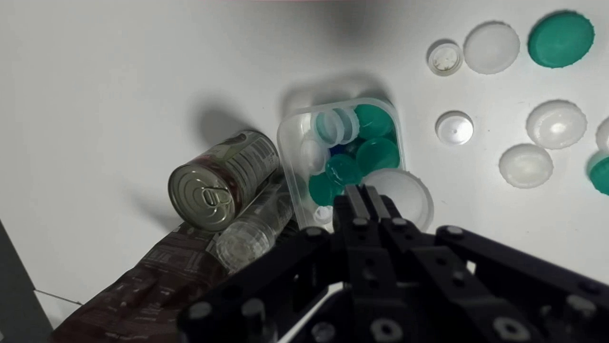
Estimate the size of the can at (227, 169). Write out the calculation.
Actual span ≈ 12.7 cm
Endpoints: (182, 217), (263, 134)
Span in the image = sqrt((263 - 182)^2 + (217 - 134)^2) = 116 px
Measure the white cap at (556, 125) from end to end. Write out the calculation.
Actual span ≈ 4.2 cm
Endpoints: (549, 101), (563, 147)
Span in the image = sqrt((563 - 549)^2 + (147 - 101)^2) = 48 px
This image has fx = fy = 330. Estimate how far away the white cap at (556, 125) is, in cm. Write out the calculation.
Depth = focal length * actual span / span in the image = 330 * 4.2 / 48 = 28.9 cm
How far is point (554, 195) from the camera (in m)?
0.303
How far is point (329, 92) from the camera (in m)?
0.337
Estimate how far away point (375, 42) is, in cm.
30.3
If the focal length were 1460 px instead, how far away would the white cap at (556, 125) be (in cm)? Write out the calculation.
Depth = focal length * actual span / span in the image = 1460 * 4.2 / 48 = 127.8 cm
